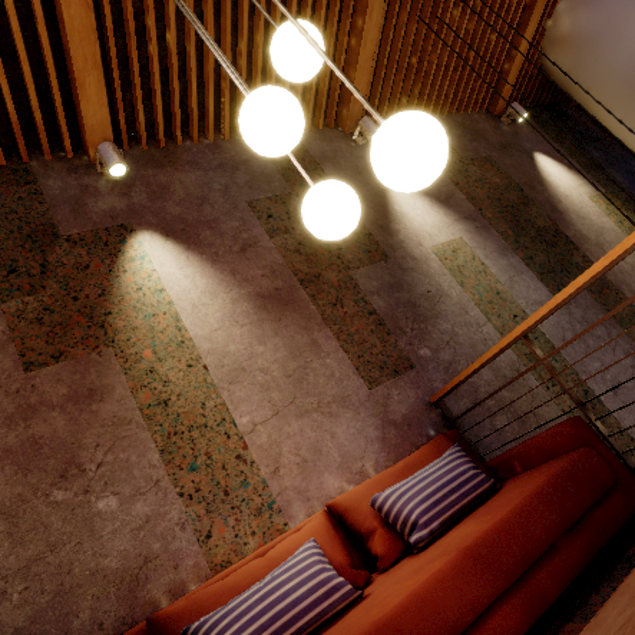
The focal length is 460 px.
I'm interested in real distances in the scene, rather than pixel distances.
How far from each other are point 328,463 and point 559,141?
6.17m

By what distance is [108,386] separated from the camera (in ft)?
9.20

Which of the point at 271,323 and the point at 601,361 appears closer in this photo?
the point at 271,323

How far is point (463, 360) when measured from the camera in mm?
3828

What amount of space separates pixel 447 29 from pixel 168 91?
3.35 metres

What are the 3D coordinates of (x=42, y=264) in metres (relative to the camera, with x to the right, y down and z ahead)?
(-1.89, -0.36, 3.12)

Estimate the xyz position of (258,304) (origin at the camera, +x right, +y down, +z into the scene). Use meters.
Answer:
(-0.45, -0.09, 3.50)

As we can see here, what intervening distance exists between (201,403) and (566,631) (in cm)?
218

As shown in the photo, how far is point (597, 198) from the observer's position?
20.1 feet

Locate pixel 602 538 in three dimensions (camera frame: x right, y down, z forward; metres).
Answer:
(1.26, 0.98, 2.03)

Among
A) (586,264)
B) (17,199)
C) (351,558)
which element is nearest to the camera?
(351,558)

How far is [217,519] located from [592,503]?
1908 mm

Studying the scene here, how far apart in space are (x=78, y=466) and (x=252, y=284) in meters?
1.74

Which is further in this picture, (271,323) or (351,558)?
(271,323)

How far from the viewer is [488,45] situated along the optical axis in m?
5.86

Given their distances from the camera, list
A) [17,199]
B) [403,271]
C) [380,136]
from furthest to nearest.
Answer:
[403,271] → [17,199] → [380,136]

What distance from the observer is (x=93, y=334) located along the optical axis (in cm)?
296

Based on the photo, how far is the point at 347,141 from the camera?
16.7 feet

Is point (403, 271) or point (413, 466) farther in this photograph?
point (403, 271)

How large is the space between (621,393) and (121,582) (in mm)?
4258

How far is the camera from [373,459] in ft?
10.1

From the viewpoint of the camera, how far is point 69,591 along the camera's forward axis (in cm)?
219

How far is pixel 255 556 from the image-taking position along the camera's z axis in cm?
238
